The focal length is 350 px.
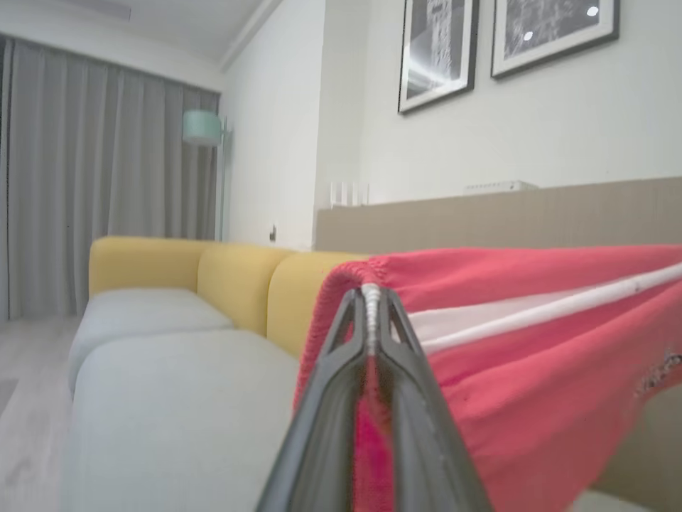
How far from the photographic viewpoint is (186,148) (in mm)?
3317

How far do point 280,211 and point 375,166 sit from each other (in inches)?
25.98

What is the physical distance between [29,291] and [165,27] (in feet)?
7.669

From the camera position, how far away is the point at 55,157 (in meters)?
2.790

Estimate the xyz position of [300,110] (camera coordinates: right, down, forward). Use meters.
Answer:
(-0.221, -0.815, 2.006)

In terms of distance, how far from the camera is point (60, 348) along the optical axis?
2070 millimetres

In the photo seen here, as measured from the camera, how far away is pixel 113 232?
300.6 cm

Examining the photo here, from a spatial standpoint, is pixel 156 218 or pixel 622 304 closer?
pixel 622 304

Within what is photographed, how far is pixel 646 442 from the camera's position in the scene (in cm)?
62.5

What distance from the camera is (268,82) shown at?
2.437 m

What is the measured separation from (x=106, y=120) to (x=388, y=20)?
2.437 meters

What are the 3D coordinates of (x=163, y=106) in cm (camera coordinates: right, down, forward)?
(-155.8, -131.5, 320.1)

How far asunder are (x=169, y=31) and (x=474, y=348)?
3.722 m

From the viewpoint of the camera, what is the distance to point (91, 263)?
89.53 inches

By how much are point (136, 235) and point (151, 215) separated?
0.679 ft

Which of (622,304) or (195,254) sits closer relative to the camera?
(622,304)

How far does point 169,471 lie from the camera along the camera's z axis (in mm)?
502

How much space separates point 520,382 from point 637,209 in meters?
0.790

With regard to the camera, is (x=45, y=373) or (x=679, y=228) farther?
(x=45, y=373)

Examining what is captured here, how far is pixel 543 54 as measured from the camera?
1.117 m

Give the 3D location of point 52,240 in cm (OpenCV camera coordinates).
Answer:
(-223.3, -11.7, 280.5)

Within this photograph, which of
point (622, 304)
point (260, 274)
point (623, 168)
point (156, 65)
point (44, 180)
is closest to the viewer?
point (622, 304)

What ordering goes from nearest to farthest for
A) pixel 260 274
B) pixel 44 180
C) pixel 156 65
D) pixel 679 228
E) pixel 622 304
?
1. pixel 622 304
2. pixel 679 228
3. pixel 260 274
4. pixel 44 180
5. pixel 156 65
